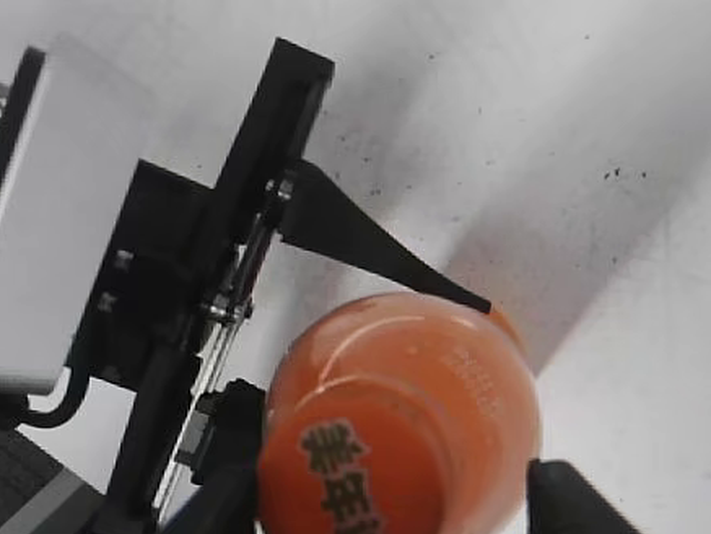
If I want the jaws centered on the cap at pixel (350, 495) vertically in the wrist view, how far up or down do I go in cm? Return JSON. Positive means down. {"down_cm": -0.6}
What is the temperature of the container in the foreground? The temperature of the container cannot be determined from the photograph.
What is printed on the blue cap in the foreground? The cap is orange; Chinese characters are printed on it.
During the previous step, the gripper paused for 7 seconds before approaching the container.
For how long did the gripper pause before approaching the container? The gripper paused for 7 seconds.
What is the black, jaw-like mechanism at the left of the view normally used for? Gripping and holding objects.
